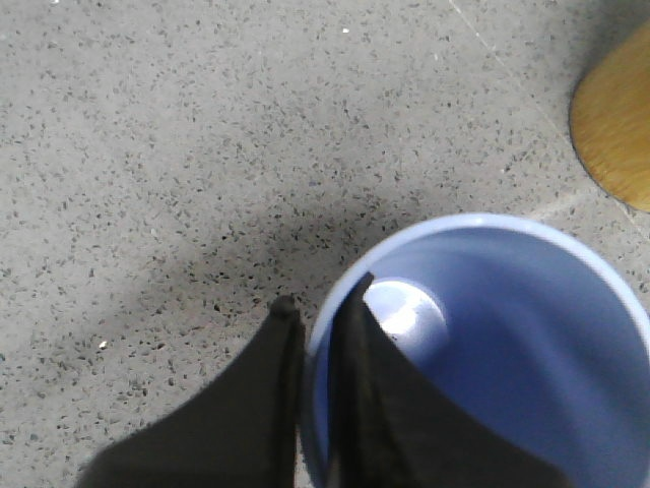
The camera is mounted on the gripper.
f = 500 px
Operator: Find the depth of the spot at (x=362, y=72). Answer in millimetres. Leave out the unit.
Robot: 235
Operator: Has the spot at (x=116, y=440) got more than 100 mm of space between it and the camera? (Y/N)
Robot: Y
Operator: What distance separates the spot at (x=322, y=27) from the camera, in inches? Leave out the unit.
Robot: 9
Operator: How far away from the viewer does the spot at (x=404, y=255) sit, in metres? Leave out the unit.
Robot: 0.16
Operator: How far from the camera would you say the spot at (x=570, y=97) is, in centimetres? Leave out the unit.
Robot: 24
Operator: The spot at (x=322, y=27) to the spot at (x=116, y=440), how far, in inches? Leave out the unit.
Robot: 8
